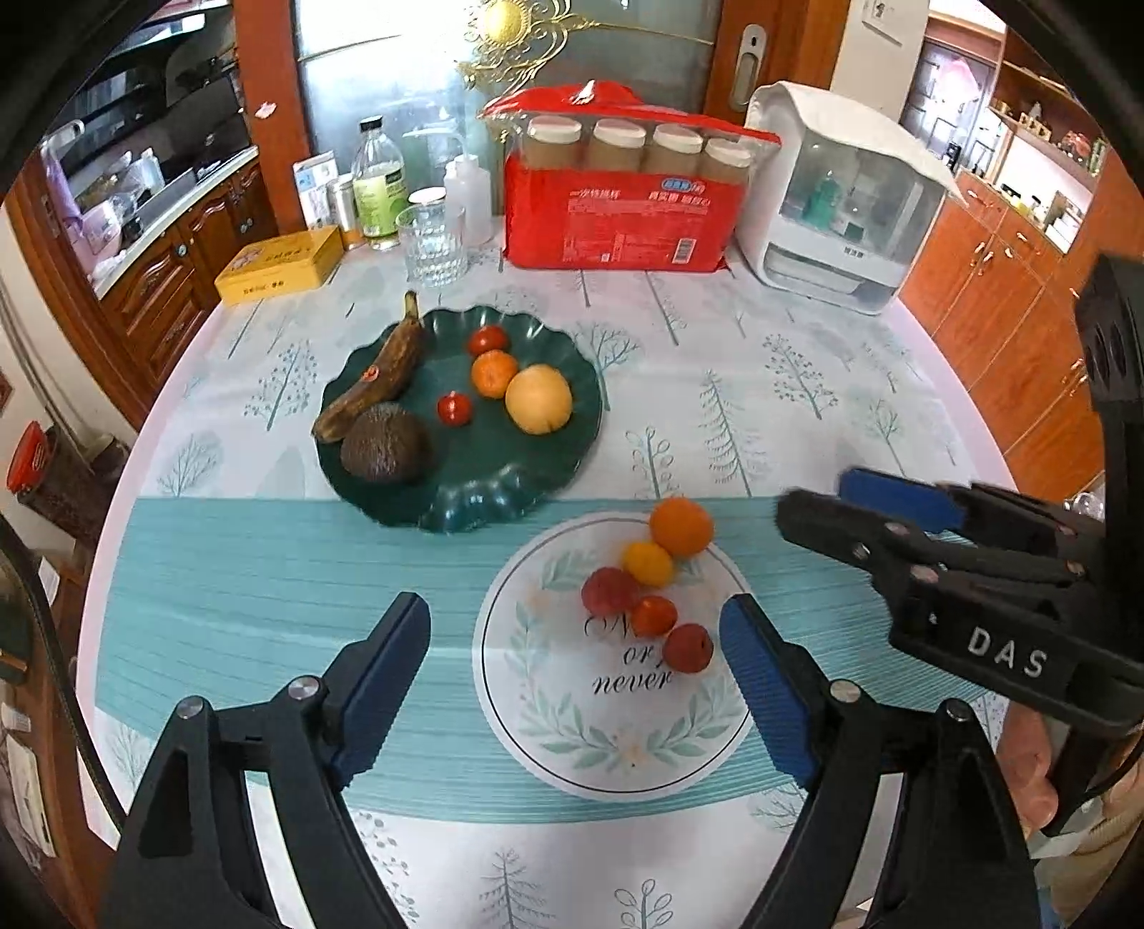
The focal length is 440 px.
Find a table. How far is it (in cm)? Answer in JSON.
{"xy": [786, 372], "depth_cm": 42.6}
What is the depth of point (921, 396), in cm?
43.9
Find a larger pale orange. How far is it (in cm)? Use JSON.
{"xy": [538, 399], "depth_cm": 32.2}
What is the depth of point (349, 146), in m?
0.456
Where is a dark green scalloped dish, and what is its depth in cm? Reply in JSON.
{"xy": [500, 487], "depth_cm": 32.0}
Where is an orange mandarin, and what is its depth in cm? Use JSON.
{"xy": [680, 527], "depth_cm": 28.4}
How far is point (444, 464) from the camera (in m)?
0.332
